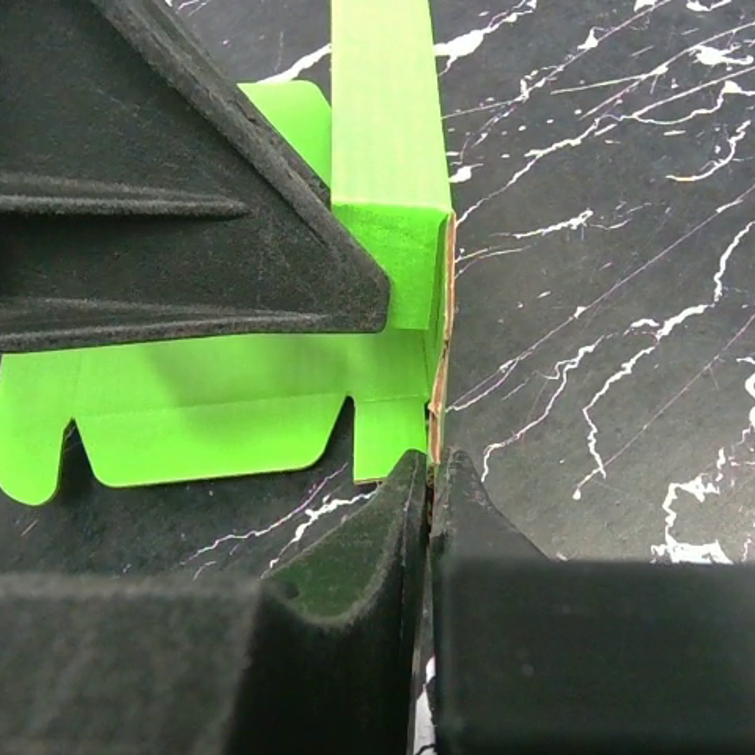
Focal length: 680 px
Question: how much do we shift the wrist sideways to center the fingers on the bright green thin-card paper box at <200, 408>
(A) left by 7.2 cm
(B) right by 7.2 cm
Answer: A

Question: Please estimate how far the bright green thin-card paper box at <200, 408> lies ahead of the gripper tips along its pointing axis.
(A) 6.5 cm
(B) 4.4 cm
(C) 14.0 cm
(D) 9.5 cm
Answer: B

